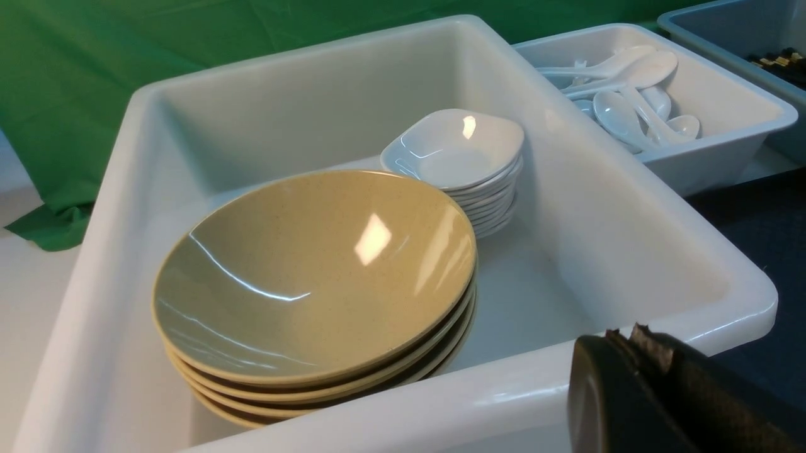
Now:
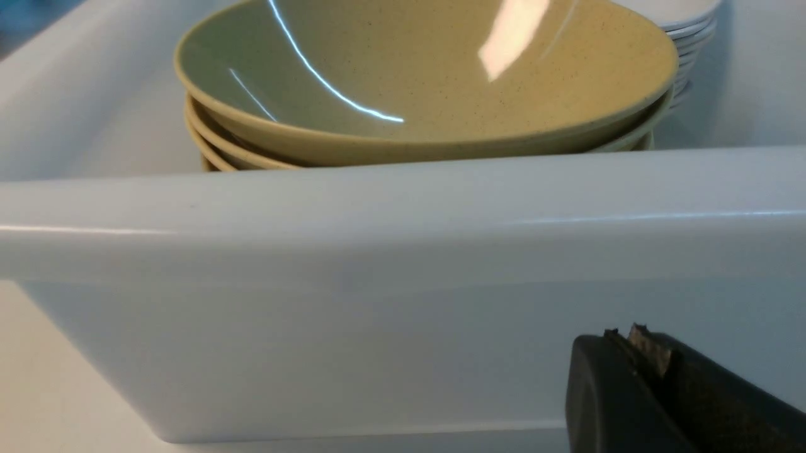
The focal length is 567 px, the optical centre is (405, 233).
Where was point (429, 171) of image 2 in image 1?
[329, 422]
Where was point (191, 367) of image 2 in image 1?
out of view
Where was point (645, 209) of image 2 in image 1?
[435, 426]
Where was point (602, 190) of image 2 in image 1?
[415, 418]
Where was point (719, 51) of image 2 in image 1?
[530, 172]
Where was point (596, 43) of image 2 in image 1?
[432, 221]
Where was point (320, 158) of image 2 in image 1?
[266, 392]
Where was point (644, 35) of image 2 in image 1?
[459, 219]
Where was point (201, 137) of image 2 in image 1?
[181, 373]
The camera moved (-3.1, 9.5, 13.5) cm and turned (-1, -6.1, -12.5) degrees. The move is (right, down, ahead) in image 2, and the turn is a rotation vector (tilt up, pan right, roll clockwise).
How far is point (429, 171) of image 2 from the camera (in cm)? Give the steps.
Same point in image 1: (329, 422)
Lens distortion: small
Without the rotation = (329, 422) rotated by (1, 6.1, 12.5) degrees = (352, 395)
Disparity in y = 395 − 171 = 224 px
Pixels from centre = 395 − 233 = 162 px
Depth = (focal length × move down − pixels from centre × move ahead) / disparity = (567 × 9.5 − 162 × 13.5) / 224 = (5386.5 − 2187) / 224 = 3199.5 / 224 = 14.3 cm
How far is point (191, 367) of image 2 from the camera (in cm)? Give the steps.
Same point in image 1: out of view, so can't triangulate
Depth ≈ 20.7 cm
